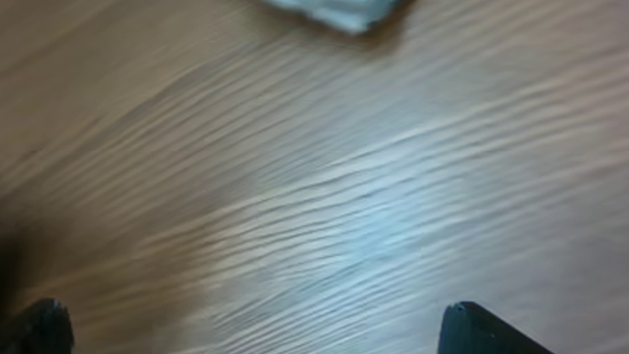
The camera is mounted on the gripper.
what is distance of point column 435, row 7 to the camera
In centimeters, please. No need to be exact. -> Around 41 centimeters.
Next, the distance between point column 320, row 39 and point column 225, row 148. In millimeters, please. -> Estimated: 114 millimeters.
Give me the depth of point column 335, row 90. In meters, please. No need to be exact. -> 0.42 meters or so.
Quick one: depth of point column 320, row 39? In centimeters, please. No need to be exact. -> 43 centimeters from the camera.
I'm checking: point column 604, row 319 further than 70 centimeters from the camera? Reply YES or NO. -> NO
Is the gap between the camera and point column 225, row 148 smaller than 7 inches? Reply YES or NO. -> NO
